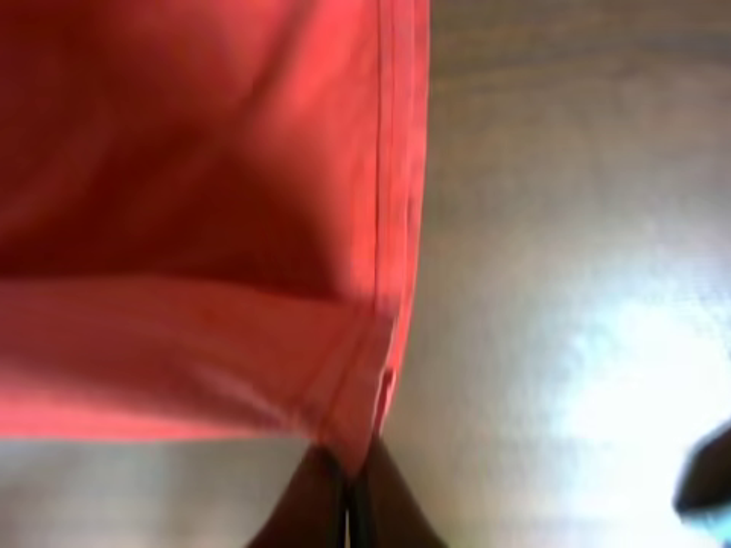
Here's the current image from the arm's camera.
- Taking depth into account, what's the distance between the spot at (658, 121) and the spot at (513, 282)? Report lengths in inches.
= 3.7
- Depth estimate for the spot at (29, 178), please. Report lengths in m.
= 0.245
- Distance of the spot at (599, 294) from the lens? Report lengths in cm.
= 24.9
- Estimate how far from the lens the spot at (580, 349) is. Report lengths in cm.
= 26.0
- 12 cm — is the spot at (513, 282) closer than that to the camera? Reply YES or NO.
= NO
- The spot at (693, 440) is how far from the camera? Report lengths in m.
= 0.272
